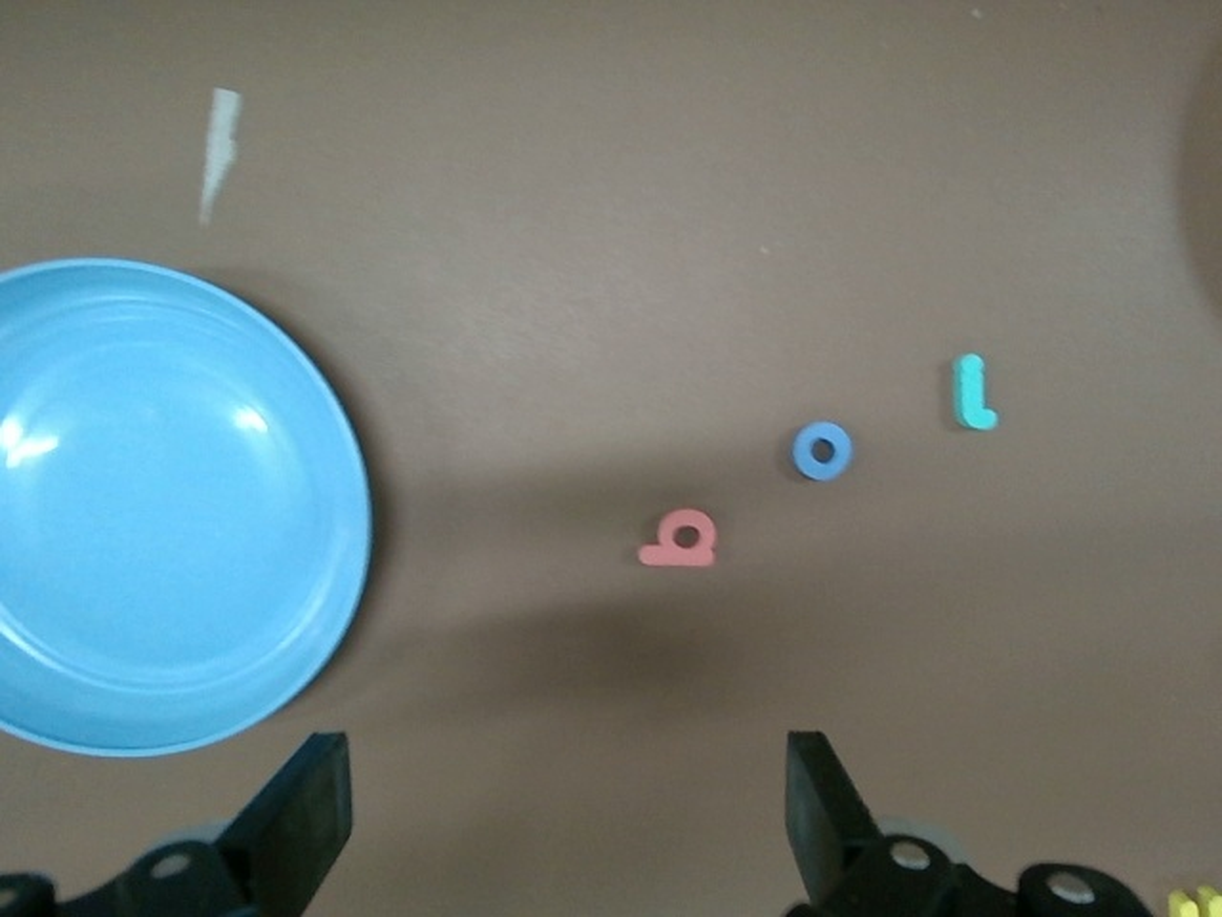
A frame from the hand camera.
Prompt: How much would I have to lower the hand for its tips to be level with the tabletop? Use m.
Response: 0.162 metres.

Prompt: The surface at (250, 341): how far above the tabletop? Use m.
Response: 0.016 metres.

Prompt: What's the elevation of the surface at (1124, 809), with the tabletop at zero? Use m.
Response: 0.000 metres.

